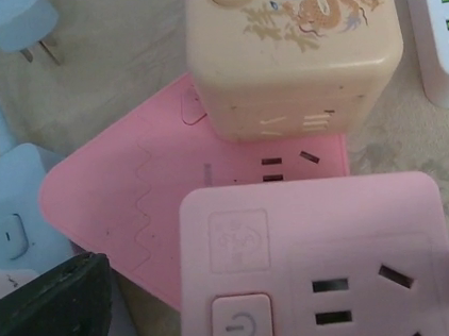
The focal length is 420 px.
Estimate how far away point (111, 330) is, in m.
0.159
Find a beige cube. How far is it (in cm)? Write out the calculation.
Position in the image: (296, 44)
Edges: (187, 29), (396, 13)
Apparent size = √((396 − 187)² + (29 − 13)²) = 210 px
Real size ≈ 5.4 cm
Depth = focal length × real size / apparent size = 420 × 5.4 / 210 = 10.8 cm
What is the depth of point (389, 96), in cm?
18.9
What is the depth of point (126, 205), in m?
0.148
